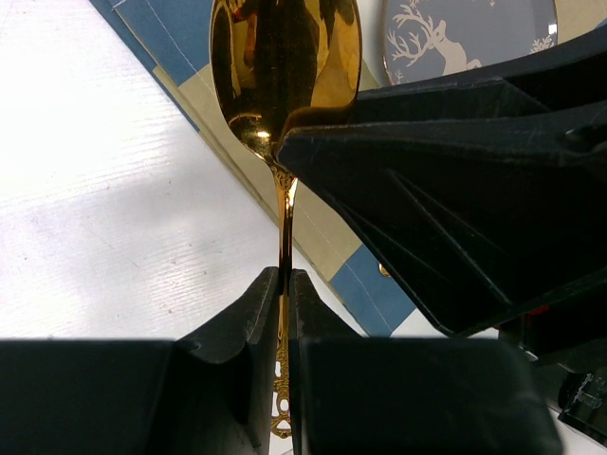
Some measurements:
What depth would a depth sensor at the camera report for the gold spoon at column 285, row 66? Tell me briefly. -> Roughly 0.100 metres.
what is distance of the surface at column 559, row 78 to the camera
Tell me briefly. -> The camera is 0.095 metres from the surface at column 559, row 78.
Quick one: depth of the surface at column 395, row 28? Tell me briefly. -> The depth is 0.305 metres.
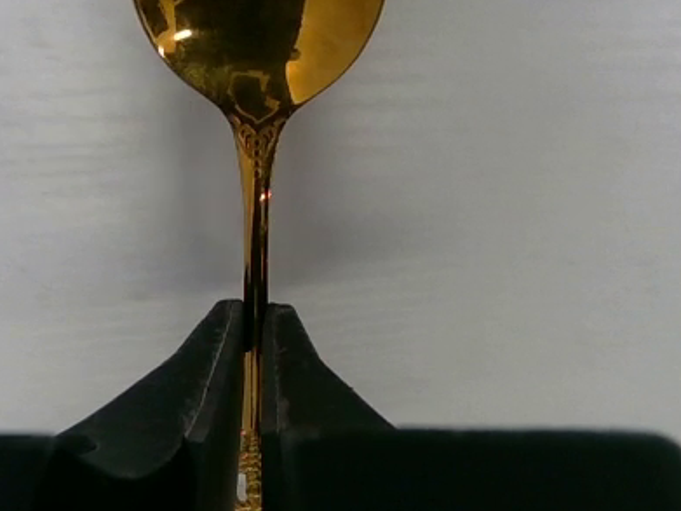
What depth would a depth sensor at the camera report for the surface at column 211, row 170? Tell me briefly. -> Roughly 0.145 metres.
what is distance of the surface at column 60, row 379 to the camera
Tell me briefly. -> The camera is 0.169 metres from the surface at column 60, row 379.
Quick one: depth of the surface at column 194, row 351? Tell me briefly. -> The depth is 0.109 metres.
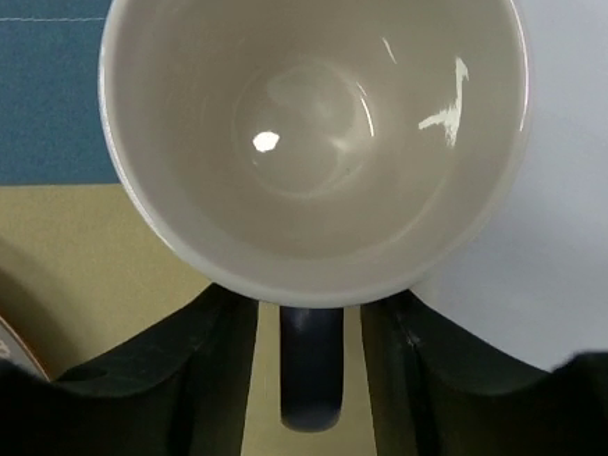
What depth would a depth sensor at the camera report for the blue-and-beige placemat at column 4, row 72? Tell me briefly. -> Roughly 0.190 metres.
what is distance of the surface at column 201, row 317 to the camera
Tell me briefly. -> The camera is 0.102 metres from the surface at column 201, row 317.
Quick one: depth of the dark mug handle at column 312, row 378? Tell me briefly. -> The depth is 0.121 metres.
